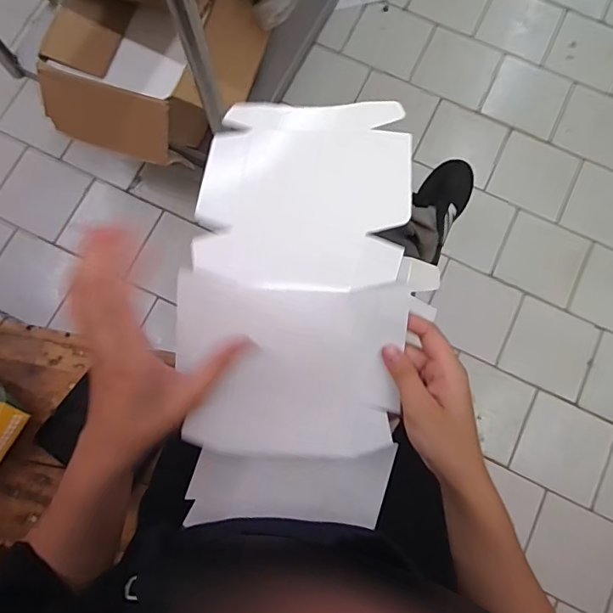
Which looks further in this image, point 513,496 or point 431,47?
point 431,47

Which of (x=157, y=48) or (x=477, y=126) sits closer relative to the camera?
(x=157, y=48)

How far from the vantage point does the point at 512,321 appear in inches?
46.07

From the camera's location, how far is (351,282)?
376 millimetres

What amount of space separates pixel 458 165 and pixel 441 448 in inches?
28.32

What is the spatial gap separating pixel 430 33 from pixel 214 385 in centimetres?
139.7

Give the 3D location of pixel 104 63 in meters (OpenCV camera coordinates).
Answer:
(-0.408, -0.490, 0.967)

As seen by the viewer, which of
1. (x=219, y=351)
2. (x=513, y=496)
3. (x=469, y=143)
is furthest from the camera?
(x=469, y=143)

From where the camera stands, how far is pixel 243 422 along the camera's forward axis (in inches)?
15.51

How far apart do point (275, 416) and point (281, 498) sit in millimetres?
110

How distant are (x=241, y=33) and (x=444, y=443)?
0.902 meters

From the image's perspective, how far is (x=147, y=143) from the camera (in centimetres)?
94.8

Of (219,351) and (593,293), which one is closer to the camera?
(219,351)

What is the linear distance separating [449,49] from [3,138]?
49.55 inches

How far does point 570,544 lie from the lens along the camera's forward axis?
1.083 metres

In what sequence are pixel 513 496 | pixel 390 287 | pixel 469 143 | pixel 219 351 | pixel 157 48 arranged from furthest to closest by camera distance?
1. pixel 469 143
2. pixel 513 496
3. pixel 157 48
4. pixel 390 287
5. pixel 219 351

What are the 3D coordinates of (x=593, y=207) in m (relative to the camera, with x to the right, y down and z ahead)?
(0.745, -0.256, 1.245)

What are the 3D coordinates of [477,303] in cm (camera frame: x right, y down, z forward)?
(42.5, -0.7, 119.2)

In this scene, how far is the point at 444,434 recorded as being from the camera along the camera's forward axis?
0.357m

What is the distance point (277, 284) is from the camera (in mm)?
381

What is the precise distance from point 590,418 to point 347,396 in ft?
3.280

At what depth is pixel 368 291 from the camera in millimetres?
375

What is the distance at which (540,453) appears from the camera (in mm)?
1112
